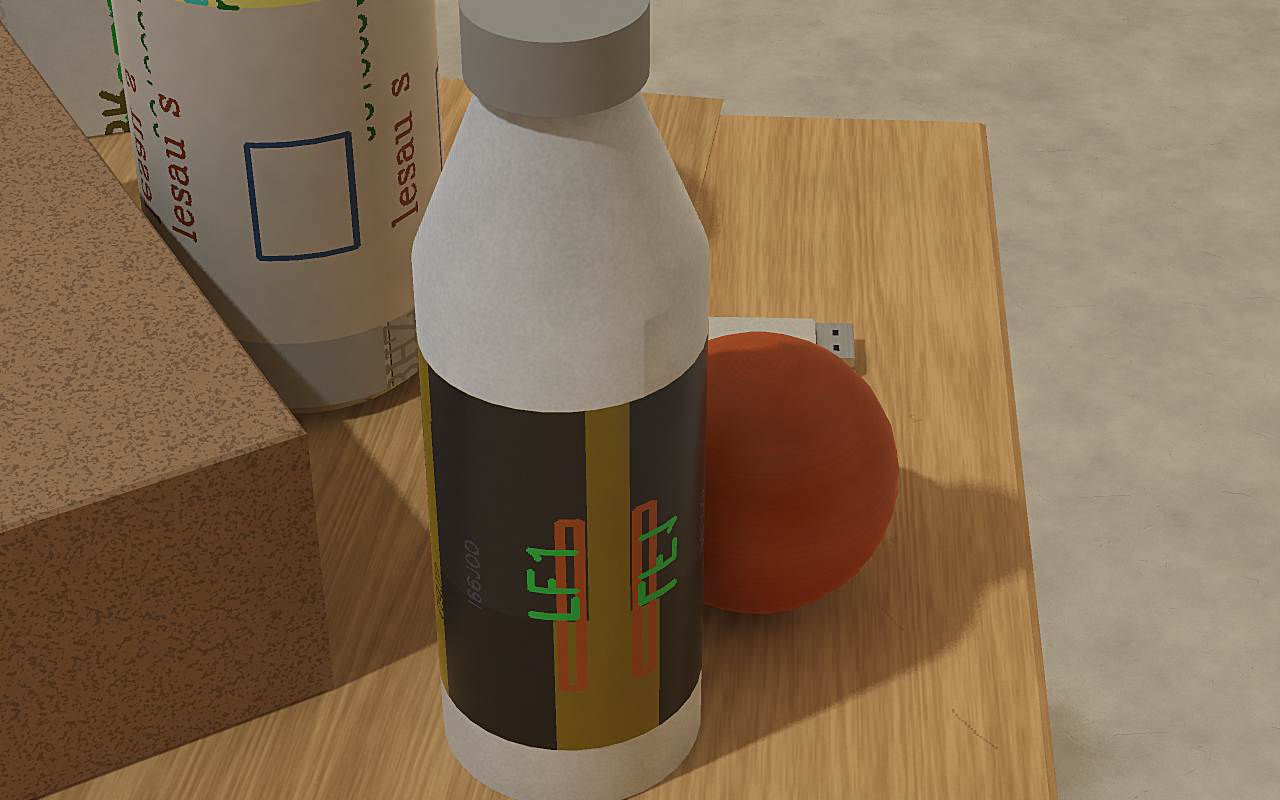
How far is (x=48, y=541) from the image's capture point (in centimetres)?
42.2

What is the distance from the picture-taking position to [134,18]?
495 mm

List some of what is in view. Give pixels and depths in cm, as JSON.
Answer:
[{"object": "ball", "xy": [790, 473], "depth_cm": 45.8}]

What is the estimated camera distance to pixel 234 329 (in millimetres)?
530

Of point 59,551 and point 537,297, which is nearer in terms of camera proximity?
point 537,297

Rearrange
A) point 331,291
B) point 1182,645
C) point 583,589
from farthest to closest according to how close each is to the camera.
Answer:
point 1182,645 → point 331,291 → point 583,589

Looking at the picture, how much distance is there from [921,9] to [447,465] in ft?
6.028

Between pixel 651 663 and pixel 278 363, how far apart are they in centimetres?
13.9

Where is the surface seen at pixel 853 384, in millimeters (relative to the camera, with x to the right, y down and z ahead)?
(42, -3, 474)

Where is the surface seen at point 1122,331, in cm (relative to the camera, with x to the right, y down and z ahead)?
(35.7, -5.1, 178.4)

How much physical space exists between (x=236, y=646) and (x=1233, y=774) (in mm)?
1068

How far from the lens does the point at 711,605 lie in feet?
1.589

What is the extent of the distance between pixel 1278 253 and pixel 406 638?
4.890 ft

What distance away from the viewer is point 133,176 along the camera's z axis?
2.072 ft

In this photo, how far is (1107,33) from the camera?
2.154 meters

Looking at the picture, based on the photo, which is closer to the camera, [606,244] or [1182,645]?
[606,244]

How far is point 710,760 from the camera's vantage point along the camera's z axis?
461mm

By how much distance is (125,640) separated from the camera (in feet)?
1.451
